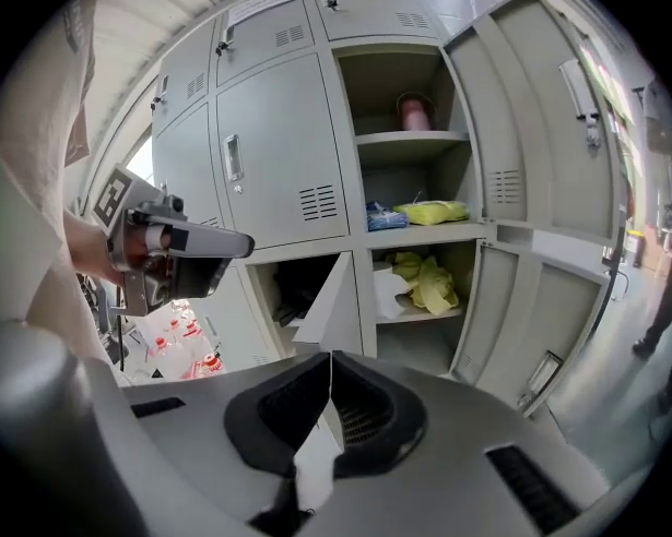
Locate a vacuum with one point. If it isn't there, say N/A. N/A
